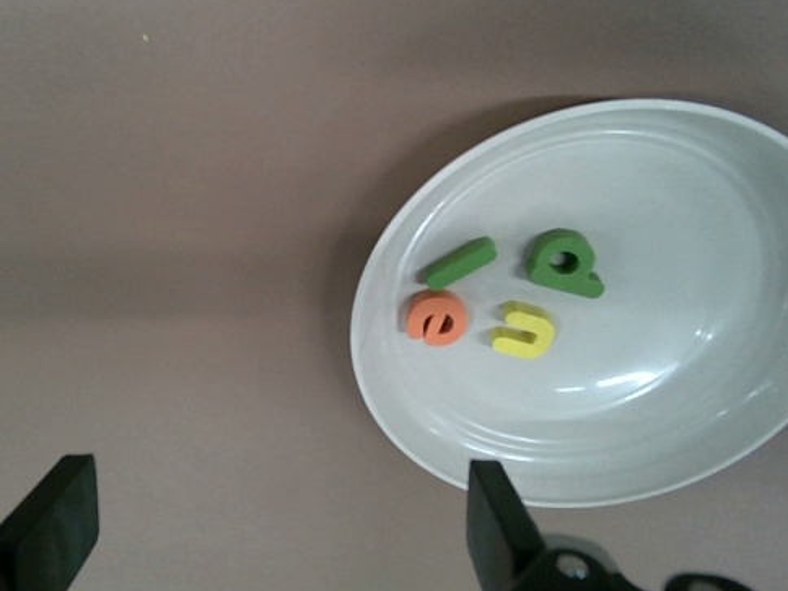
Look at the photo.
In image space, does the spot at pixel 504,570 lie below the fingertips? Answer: yes
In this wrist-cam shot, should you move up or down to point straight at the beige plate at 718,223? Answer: up
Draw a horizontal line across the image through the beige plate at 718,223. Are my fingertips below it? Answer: yes
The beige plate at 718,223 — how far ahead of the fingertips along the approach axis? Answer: 9.1 cm
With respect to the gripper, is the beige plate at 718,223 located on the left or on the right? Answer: right
